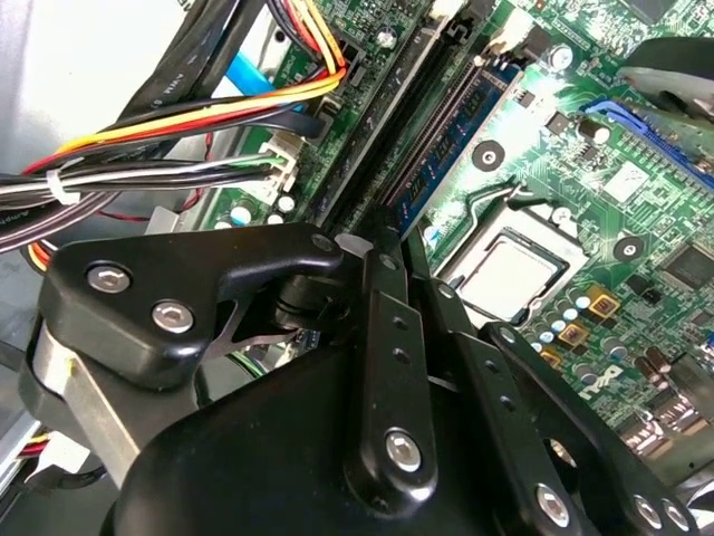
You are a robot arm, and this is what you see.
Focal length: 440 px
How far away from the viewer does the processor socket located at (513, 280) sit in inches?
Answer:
approximately 7.3 in
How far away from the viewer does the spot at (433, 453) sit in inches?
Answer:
approximately 2.7 in
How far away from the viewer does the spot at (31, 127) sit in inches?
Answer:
approximately 7.0 in
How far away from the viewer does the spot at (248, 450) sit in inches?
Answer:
approximately 2.4 in
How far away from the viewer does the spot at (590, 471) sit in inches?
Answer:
approximately 3.6 in
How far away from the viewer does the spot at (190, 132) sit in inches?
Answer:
approximately 4.4 in
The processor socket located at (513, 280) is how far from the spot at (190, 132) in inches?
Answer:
approximately 5.4 in
